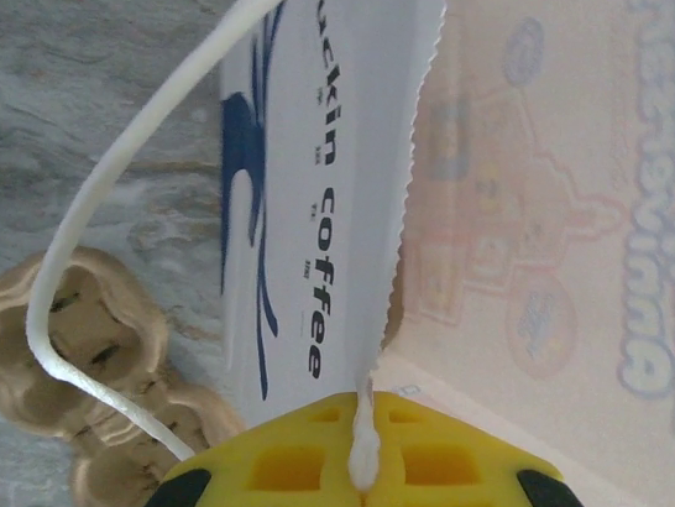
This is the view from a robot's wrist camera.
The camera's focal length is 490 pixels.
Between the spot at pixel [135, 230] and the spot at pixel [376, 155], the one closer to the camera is the spot at pixel [376, 155].
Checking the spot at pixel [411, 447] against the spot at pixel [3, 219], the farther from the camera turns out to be the spot at pixel [3, 219].
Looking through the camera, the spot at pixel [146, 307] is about 31.8 centimetres away.
